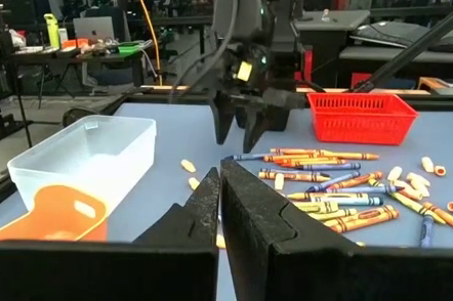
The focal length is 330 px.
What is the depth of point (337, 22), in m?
1.026
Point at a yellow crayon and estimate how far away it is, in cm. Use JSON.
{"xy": [408, 203], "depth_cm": 37.9}
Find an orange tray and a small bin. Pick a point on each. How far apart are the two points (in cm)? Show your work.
Orange tray: at (67, 217), depth ≈ 35.3 cm
Small bin: at (93, 158), depth ≈ 53.7 cm
Difference across the image ≈ 4.6 cm
Depth difference = 53.7 − 35.3 = 18.4 cm
Distance = √(difference across the image² + depth difference²) = √(4.6² + 18.4²) = 19.0 cm
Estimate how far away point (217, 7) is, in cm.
41.6
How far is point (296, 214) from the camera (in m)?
0.070
